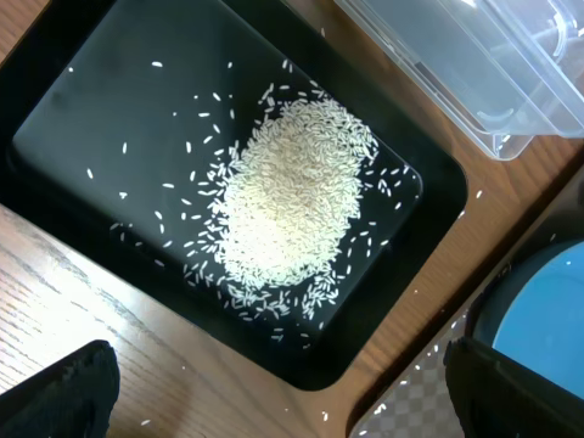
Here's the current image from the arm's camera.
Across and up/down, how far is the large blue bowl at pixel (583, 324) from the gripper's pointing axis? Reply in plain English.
To center the large blue bowl at pixel (583, 324) on the tool axis, the gripper moves 27.2 centimetres to the right and 16.5 centimetres down.
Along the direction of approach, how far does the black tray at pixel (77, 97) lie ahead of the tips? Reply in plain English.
Measured along the approach axis, the fingertips are short of the black tray by 18.3 centimetres.
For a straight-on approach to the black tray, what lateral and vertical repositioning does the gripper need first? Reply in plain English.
Depth aside, aligning with the black tray needs a move of 12.6 centimetres to the left and 3.3 centimetres up.
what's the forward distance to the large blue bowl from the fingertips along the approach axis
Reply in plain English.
The approach-axis offset between the TCP and the large blue bowl is 20.2 centimetres.
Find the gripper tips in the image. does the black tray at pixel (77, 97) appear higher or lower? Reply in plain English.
The black tray at pixel (77, 97) is higher in the image.
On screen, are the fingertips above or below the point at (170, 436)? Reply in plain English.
In the picture, the fingertips are above the point at (170, 436).
